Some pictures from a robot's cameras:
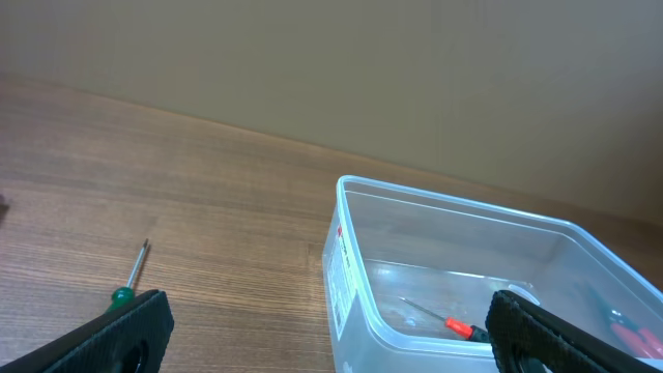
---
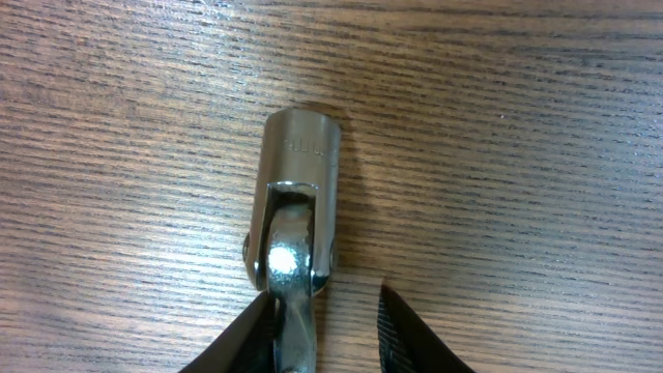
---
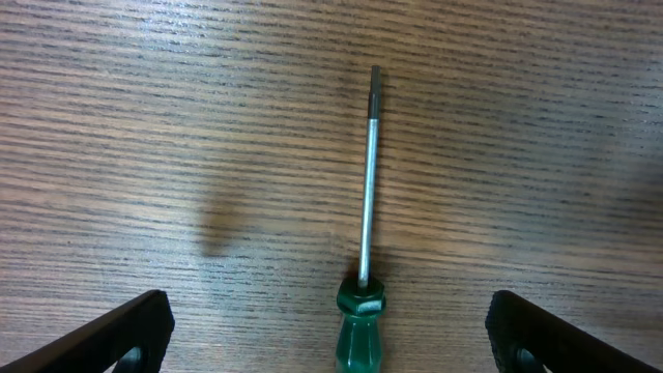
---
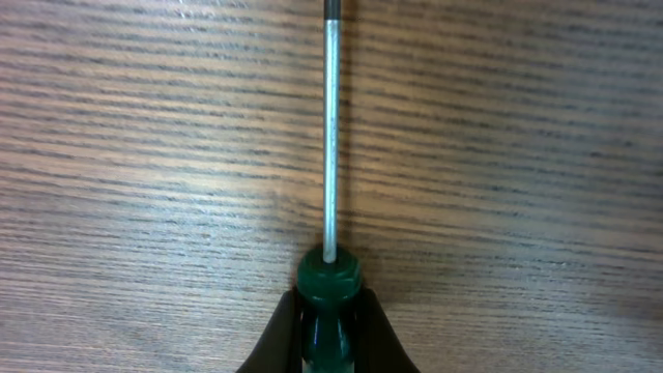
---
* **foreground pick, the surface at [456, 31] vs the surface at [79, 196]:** surface at [456, 31]
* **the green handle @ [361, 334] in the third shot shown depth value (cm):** 11
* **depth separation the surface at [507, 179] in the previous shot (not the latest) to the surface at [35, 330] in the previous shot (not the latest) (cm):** 2
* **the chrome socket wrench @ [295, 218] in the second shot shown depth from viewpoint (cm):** 6
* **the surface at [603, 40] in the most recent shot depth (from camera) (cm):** 7
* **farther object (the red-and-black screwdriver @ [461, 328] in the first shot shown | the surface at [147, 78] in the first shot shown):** surface at [147, 78] in the first shot shown
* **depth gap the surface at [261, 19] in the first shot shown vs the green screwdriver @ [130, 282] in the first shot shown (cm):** 23
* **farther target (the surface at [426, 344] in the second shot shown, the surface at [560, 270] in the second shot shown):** surface at [560, 270] in the second shot shown
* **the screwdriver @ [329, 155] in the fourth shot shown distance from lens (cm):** 8
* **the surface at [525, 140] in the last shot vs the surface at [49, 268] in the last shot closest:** surface at [525, 140] in the last shot
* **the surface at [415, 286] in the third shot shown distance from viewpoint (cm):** 12
